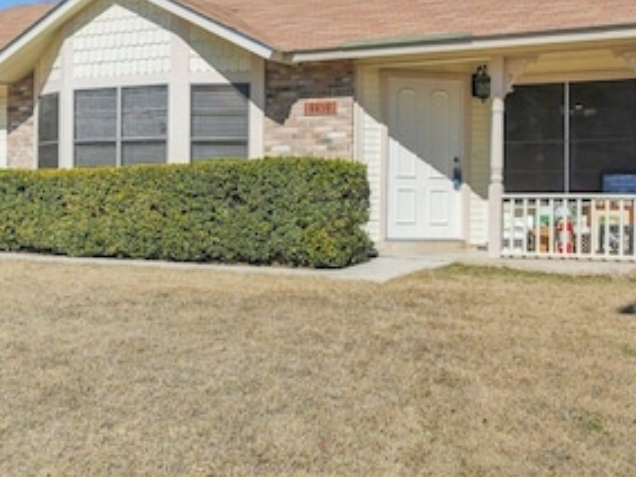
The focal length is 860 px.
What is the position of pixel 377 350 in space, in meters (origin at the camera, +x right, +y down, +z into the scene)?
(0.41, 0.79, 6.30)

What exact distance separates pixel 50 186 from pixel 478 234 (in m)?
6.06

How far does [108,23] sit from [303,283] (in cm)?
591

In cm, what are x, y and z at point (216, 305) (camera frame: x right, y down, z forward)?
(-93, 60, 772)

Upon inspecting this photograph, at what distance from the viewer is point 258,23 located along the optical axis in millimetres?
12679

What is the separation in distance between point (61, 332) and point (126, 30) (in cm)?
697

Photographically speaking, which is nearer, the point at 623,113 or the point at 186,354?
the point at 186,354

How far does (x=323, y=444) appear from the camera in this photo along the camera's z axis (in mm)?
4425

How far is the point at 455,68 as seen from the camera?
481 inches

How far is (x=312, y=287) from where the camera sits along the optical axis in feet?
28.6

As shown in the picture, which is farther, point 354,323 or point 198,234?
point 198,234

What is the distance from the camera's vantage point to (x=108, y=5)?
12.5m

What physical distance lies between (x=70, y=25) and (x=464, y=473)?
34.8ft

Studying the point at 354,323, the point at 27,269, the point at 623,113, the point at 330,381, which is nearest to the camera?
the point at 330,381

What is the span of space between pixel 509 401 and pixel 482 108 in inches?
309

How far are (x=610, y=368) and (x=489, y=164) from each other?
22.0ft

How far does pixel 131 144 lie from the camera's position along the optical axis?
40.8 ft

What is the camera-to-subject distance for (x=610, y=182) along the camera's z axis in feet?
38.0

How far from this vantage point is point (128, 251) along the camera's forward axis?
11.1 m

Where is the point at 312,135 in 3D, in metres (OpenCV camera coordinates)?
(-0.09, -1.44, 11.88)

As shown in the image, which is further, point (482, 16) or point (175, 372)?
point (482, 16)

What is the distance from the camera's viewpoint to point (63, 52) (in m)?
12.8

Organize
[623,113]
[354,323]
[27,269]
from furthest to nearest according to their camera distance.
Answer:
[623,113], [27,269], [354,323]
